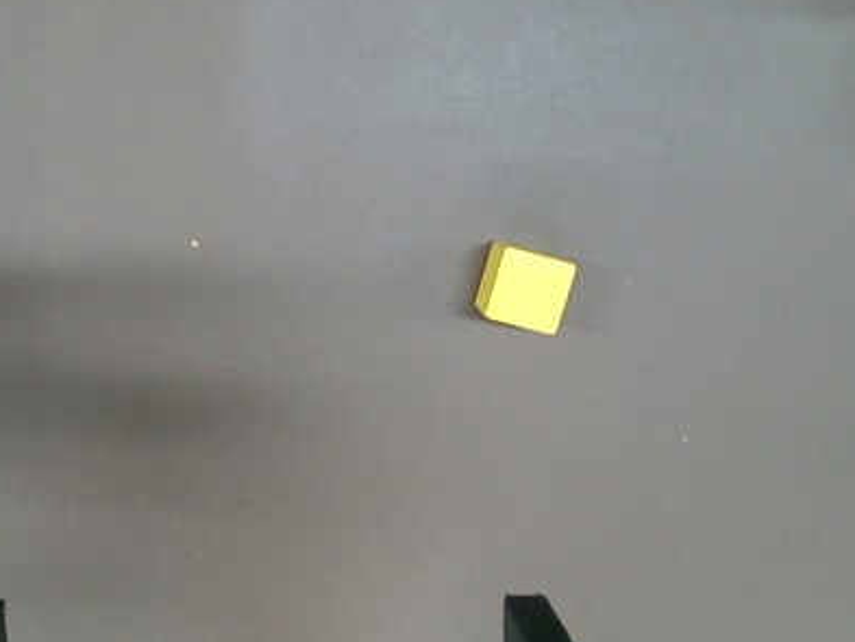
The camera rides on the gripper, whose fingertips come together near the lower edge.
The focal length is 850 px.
Check whether the yellow block sits less than 200 mm away from the jaw tips. Answer in JSON. -> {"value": false}
